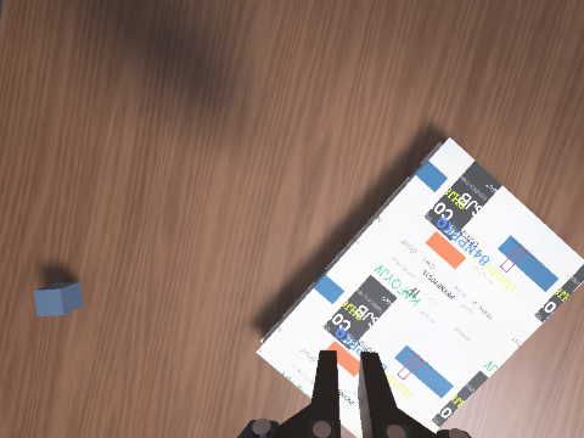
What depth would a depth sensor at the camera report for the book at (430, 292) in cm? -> 21 cm
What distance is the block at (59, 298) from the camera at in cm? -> 23 cm
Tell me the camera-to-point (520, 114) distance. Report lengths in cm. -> 22 cm
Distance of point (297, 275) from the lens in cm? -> 24 cm
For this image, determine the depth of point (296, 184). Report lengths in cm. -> 23 cm
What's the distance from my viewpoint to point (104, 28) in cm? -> 24 cm
